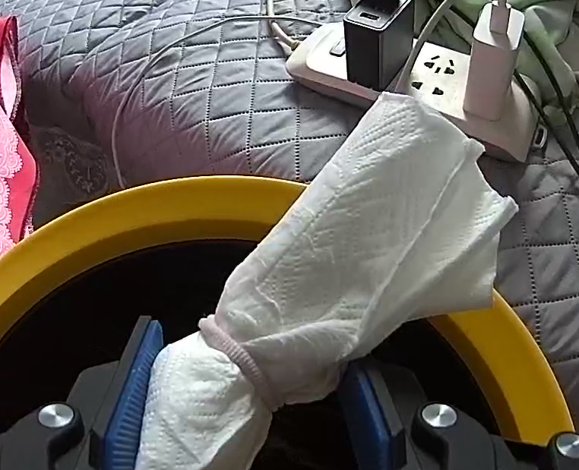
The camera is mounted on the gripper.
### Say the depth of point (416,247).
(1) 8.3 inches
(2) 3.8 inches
2

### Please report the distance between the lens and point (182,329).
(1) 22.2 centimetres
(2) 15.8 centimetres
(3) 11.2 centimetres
1

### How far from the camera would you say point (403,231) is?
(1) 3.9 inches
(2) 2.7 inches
1

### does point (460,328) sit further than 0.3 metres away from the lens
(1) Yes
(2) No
2

